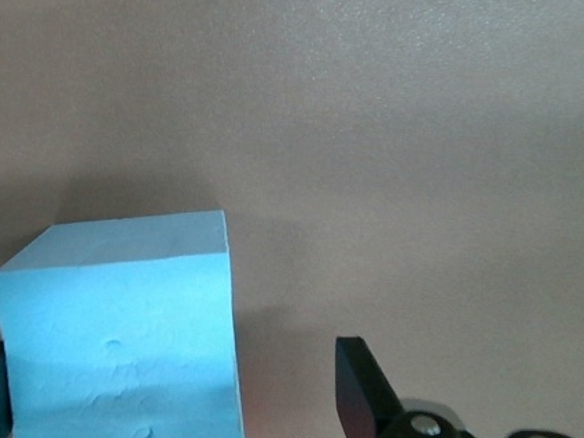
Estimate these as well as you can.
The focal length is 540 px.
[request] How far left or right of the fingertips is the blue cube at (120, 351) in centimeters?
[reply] left: 1.2 centimeters
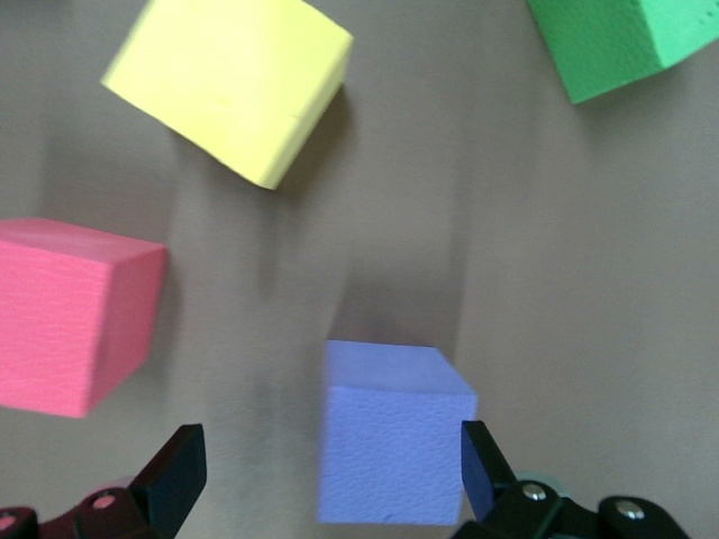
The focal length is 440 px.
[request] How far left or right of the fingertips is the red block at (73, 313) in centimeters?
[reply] left: 9.2 centimeters
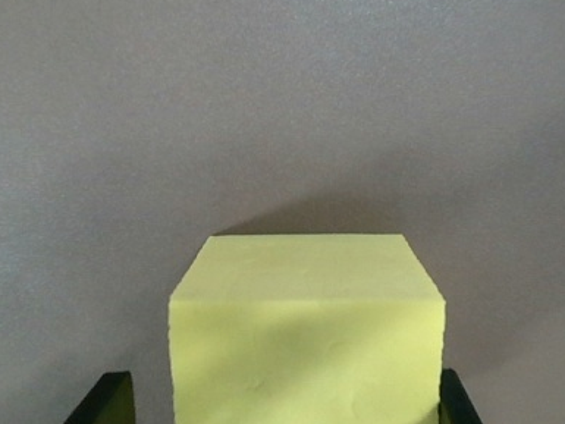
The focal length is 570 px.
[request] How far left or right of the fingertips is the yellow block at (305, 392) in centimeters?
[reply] right: 0.8 centimeters
